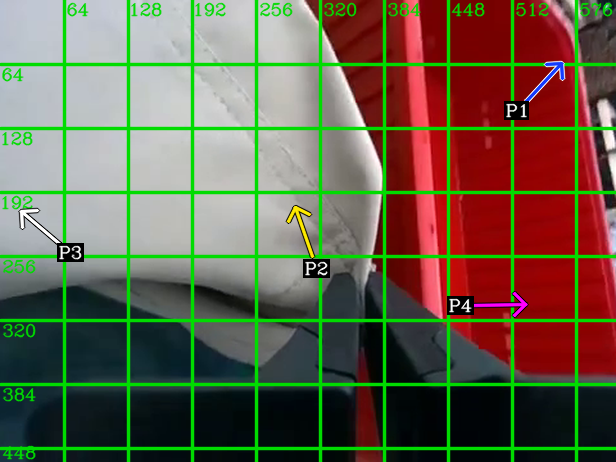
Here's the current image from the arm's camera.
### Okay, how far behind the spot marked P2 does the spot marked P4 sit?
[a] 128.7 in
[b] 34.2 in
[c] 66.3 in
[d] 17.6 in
d

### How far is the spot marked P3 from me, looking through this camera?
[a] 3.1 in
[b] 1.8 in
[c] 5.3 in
c

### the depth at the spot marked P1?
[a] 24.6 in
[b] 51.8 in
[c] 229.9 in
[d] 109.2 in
a

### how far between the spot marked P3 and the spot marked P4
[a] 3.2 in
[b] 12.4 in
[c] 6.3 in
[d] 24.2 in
d

